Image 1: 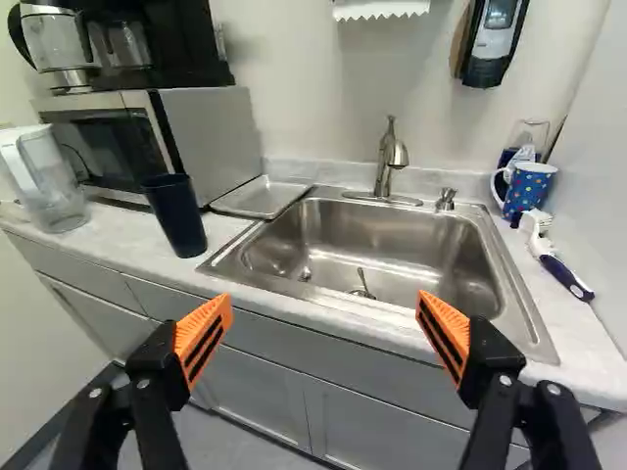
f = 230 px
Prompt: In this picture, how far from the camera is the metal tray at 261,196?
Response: ~81.9 cm

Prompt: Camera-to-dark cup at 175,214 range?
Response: ~46.4 cm

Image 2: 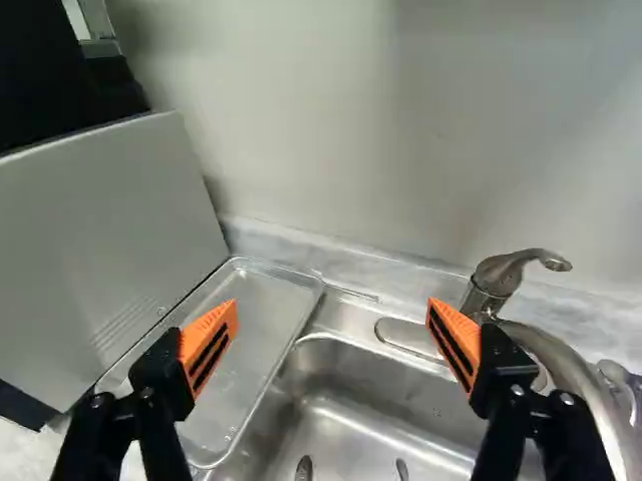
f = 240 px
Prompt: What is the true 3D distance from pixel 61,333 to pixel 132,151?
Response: ~24.5 cm

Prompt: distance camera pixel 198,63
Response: ~37.2 cm

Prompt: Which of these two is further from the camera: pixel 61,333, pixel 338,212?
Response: Pixel 338,212

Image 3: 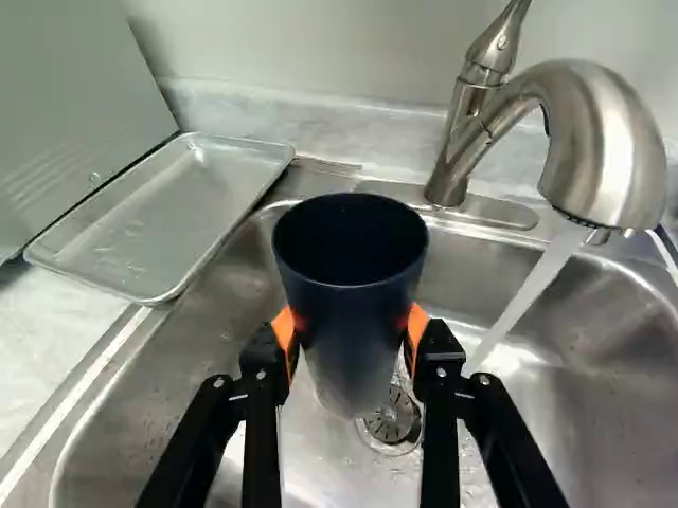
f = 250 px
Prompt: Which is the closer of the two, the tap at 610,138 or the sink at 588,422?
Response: The tap

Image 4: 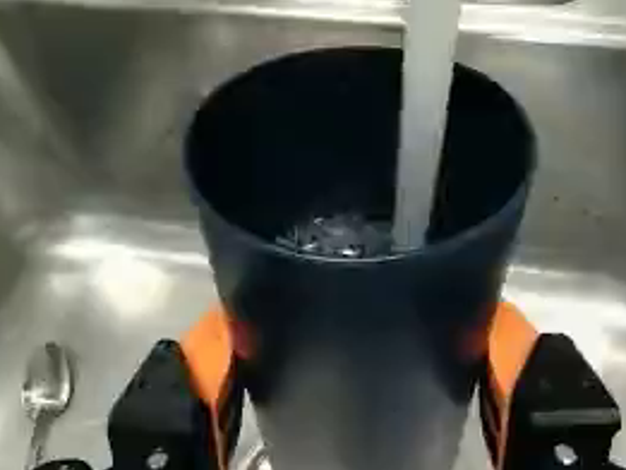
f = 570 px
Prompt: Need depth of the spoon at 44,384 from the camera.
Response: ~41.4 cm

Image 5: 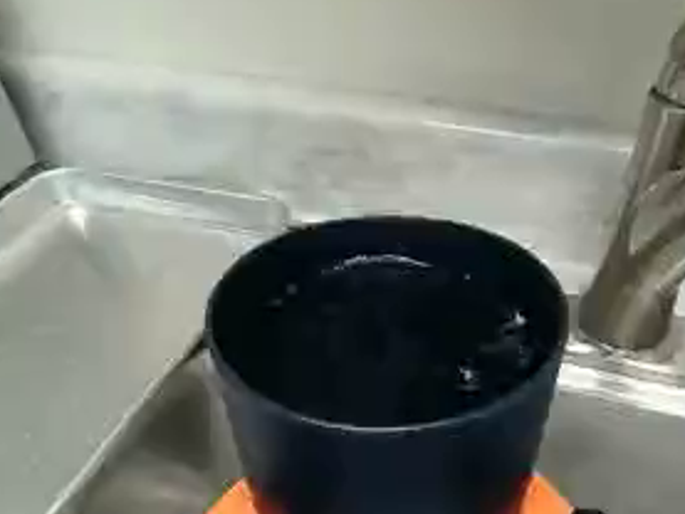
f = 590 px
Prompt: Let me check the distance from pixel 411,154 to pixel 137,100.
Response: ~23.0 cm

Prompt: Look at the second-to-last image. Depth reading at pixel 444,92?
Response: ~12.3 cm

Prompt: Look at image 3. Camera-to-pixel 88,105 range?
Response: ~32.1 cm

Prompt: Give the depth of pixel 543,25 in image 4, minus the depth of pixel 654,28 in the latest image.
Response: -8.9 cm

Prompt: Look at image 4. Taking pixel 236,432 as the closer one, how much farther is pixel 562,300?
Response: ~23.2 cm

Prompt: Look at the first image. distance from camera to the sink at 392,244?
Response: ~77.5 cm

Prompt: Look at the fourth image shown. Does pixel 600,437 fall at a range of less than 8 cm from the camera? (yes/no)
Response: No

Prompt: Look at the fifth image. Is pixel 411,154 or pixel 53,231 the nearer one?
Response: Pixel 411,154

